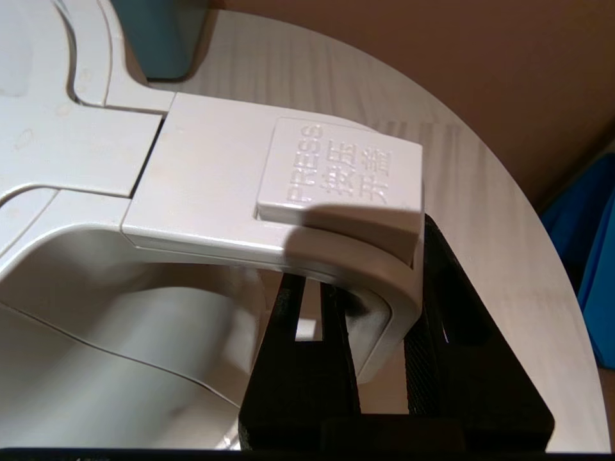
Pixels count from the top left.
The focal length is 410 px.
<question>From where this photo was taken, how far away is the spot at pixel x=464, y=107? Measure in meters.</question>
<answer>0.459 meters</answer>
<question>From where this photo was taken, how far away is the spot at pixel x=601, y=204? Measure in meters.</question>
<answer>0.430 meters</answer>
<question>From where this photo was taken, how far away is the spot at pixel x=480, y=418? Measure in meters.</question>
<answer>0.067 meters</answer>
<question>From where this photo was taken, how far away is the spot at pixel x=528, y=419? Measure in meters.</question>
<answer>0.067 meters</answer>
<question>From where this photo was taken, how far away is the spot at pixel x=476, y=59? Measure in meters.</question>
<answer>0.400 meters</answer>
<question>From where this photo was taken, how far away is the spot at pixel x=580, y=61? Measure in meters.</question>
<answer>0.386 meters</answer>
